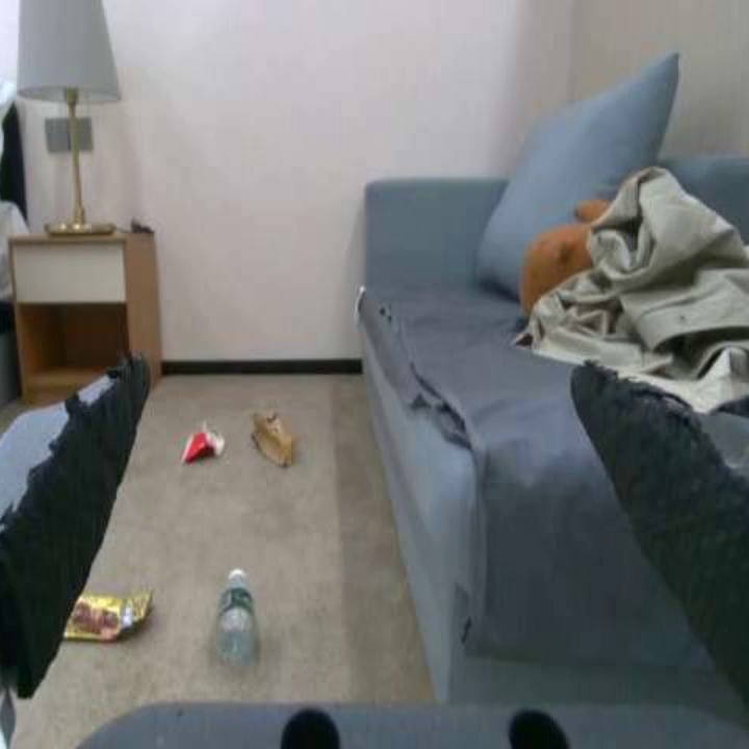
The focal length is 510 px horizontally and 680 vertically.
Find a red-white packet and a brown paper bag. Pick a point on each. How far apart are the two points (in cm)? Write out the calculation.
Red-white packet: at (204, 444), depth ≈ 141.9 cm
Brown paper bag: at (274, 438), depth ≈ 140.9 cm
Gap in the image plane ≈ 19.6 cm
Depth gap = 141.9 - 140.9 = 1.0 cm
Straight-line distance = sqrt(gap in the image plane^2 + depth gap^2) = sqrt(19.6^2 + 1.0^2) = 19.6 cm
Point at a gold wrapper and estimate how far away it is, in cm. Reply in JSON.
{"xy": [107, 616], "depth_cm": 84.4}
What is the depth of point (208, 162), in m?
1.975
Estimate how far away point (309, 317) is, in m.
2.070
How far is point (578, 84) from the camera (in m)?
1.844
